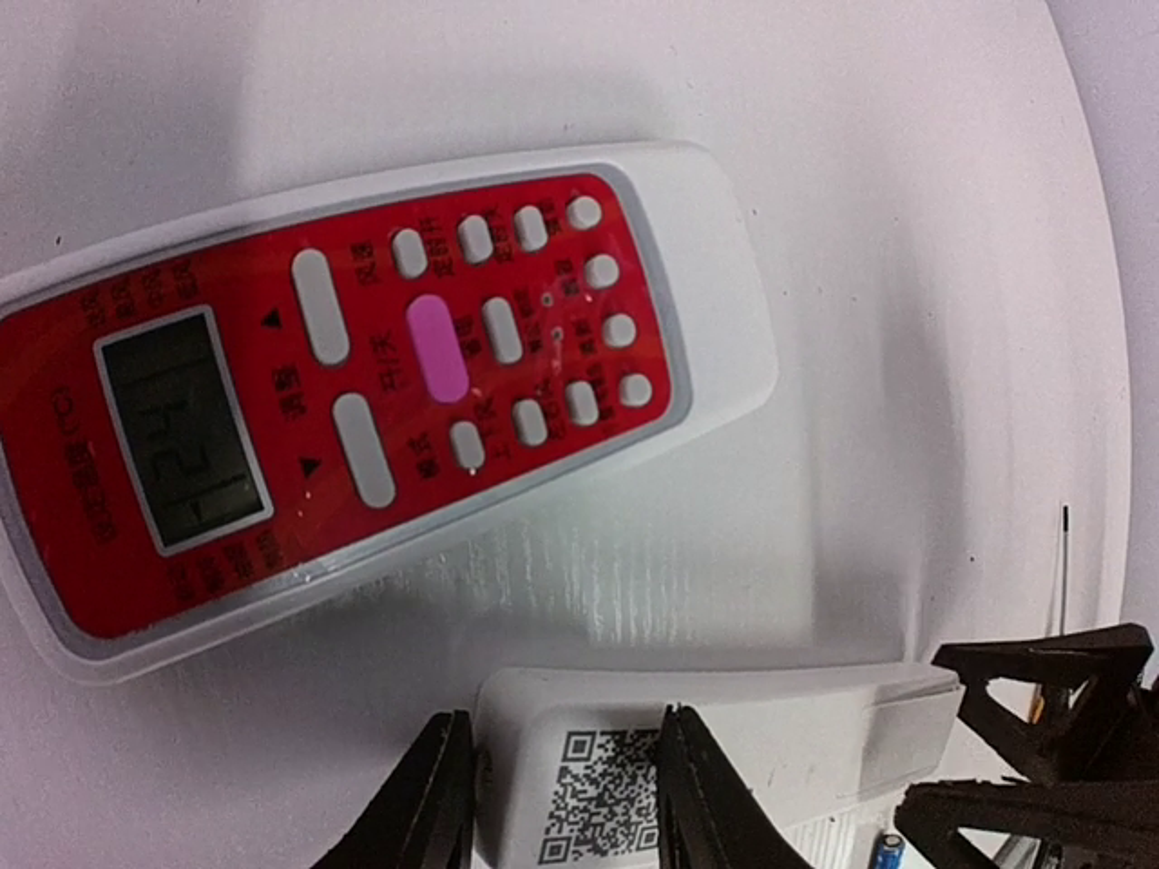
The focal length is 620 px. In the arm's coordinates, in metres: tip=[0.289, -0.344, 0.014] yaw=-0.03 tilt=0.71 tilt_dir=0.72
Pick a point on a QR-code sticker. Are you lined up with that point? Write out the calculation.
QR-code sticker: at (598, 806)
Spot straight below the gripper: (561, 742)
Error right in the image ~ 0.003 m
Error up in the image ~ -0.010 m
Image right, in the arm's axes = (cos(yaw), sin(yaw)) = (cos(-0.03), sin(-0.03)) = (1.000, -0.030)
Image up, in the arm's axes = (-sin(yaw), cos(yaw)) = (0.030, 1.000)
Move = error right * image right + error up * image up = 0.003 * (1.000, -0.030) + (-0.010) * (0.030, 1.000) = (0.003, -0.010) m
New position = tip + move = (0.289, -0.344) + (0.003, -0.010) = (0.292, -0.354) m
Distance to move = sqrt(0.003**2 + (-0.010)**2) = 0.010 m
Lined up (within 0.02 m)? 0.010 < 0.02, so yes
